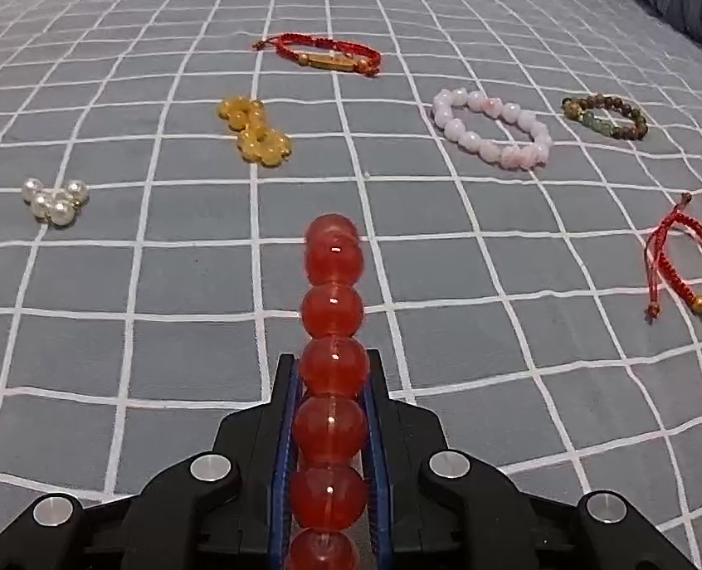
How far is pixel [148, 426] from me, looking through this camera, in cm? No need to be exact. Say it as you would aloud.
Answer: fifteen centimetres
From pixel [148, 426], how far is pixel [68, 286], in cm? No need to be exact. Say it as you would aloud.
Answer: seven centimetres
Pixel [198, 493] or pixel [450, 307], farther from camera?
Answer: pixel [450, 307]
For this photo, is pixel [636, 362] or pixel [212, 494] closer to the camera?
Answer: pixel [212, 494]
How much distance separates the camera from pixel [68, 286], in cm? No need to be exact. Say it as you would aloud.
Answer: eighteen centimetres
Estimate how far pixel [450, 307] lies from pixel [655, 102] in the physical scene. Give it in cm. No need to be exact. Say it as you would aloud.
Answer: thirty-one centimetres
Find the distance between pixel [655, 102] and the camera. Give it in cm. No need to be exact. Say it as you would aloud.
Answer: thirty-six centimetres
